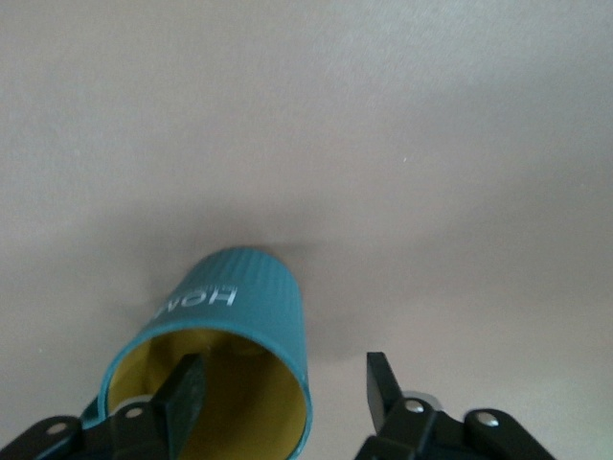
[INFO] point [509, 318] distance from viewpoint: 24 cm
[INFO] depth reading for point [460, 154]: 22 cm
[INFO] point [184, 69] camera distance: 20 cm
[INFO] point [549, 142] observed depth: 22 cm
